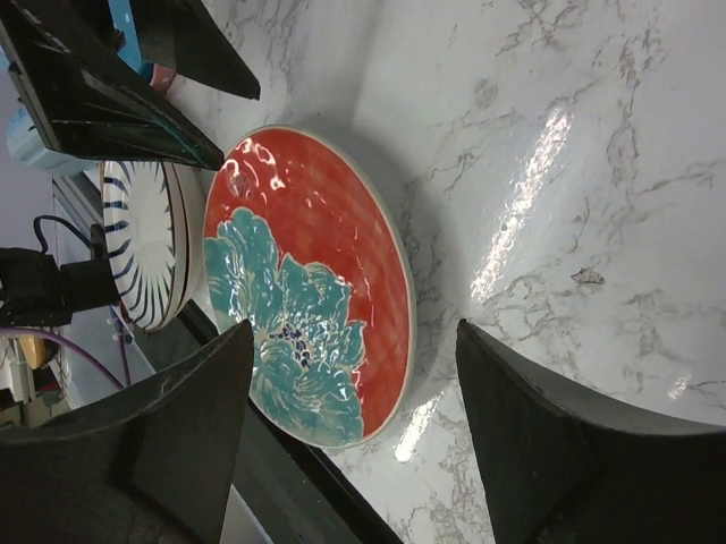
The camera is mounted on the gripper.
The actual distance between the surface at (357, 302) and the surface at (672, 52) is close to 0.190 metres.
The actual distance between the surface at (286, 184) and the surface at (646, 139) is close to 0.203 metres.
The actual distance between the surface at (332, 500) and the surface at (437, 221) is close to 0.249 metres.
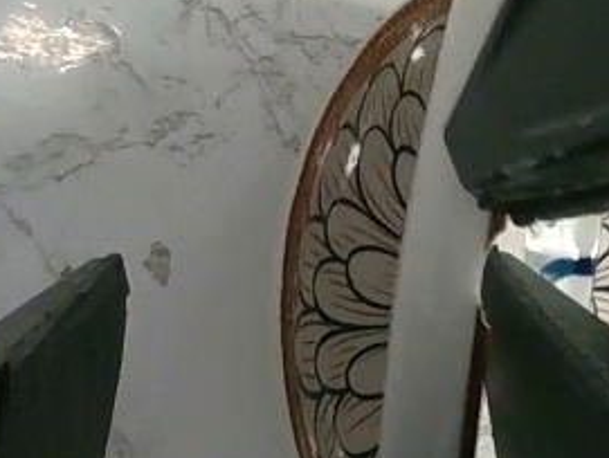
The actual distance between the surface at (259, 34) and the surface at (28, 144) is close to 0.074 metres.
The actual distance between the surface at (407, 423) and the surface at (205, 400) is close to 0.129 metres.
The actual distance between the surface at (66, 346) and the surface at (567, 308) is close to 0.065 metres.
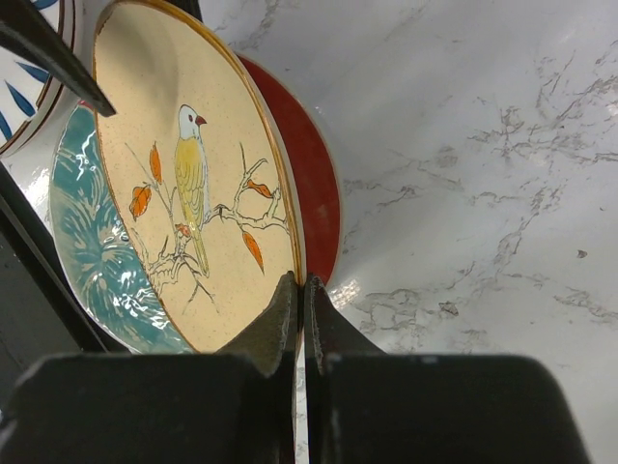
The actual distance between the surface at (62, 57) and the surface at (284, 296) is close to 0.125 metres.
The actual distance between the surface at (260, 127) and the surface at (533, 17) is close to 0.182 metres.
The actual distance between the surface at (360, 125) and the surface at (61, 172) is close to 0.214 metres.
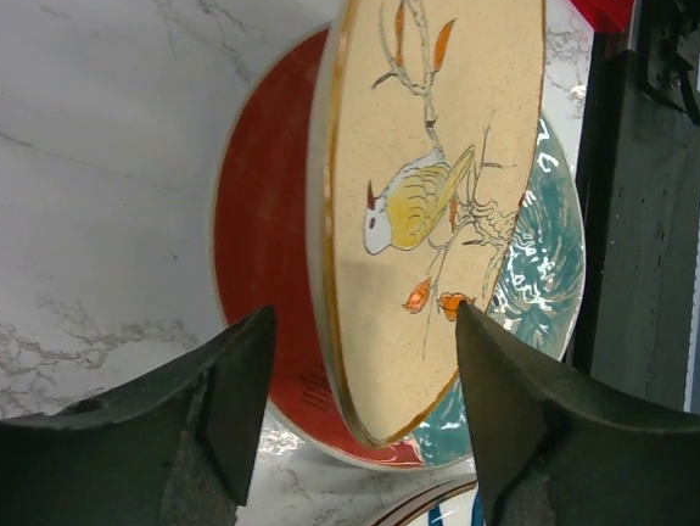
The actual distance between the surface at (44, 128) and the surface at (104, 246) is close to 0.048 metres.
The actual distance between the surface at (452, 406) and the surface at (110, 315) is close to 0.163 metres.
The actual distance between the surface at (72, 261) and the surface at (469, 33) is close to 0.168 metres.
